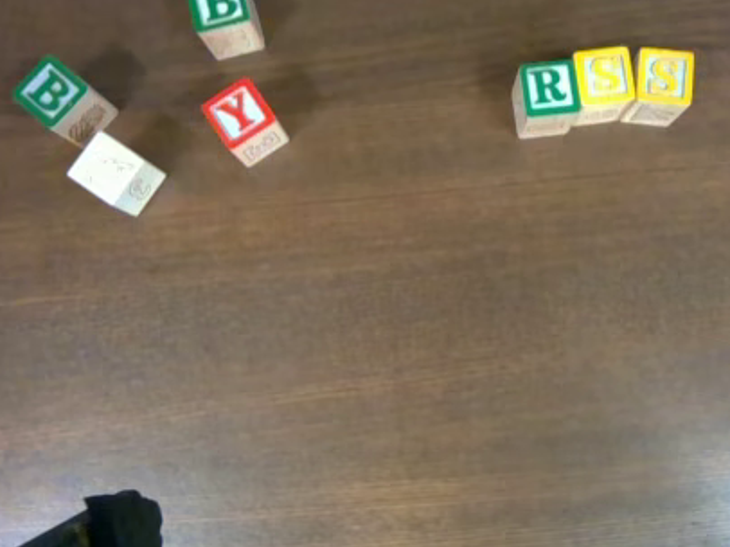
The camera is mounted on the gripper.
### Getting the yellow-faced wooden cube at 666,67 to the red-edged cube at 238,112 means moving it which way on screen, right or left?
Left.

### Is the red-edged cube at 238,112 wider than a width of 2 cm?
Yes.

### Check this for me: is the yellow-faced wooden cube at 666,67 wider than 2 cm?
Yes.

